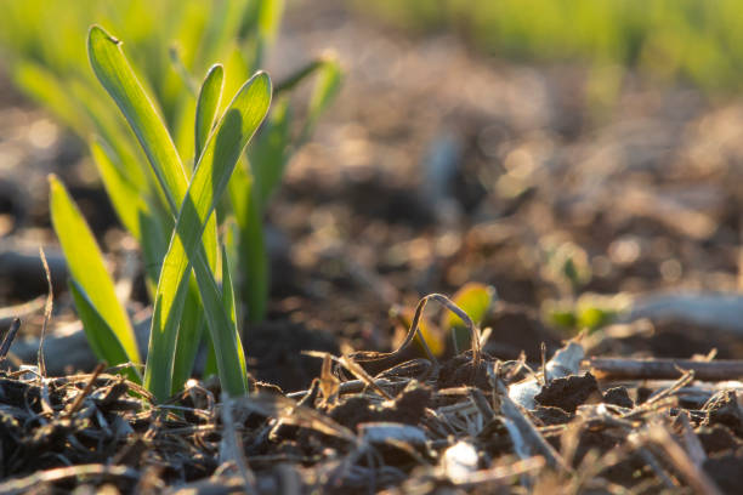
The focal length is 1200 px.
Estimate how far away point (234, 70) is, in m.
0.299
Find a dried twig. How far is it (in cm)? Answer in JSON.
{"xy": [45, 313], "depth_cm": 25.2}
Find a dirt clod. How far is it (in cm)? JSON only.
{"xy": [568, 392], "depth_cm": 25.4}
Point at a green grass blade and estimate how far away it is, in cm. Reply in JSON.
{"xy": [191, 243], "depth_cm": 23.9}
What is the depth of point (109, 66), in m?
0.236
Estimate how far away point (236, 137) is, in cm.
23.2
